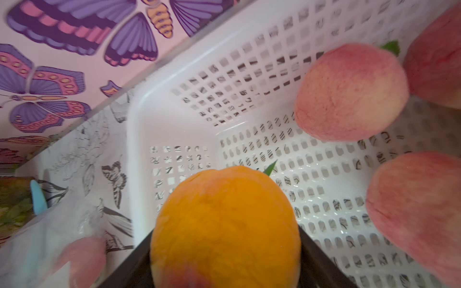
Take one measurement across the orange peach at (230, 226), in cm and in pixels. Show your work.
Actual span ≈ 6.4 cm
Opposite edges: (155, 226), (298, 226)
Span in pixels = 298 - 155 = 143 px
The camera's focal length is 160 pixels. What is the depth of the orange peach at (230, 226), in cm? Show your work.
Distance = focal length · actual span / span in pixels = 160 · 6.4 / 143 = 7.2 cm
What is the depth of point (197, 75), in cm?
14.1
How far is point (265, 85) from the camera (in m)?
0.17
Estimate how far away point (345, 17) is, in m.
0.12
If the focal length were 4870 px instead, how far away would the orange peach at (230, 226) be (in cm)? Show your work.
Distance = focal length · actual span / span in pixels = 4870 · 6.4 / 143 = 218.0 cm
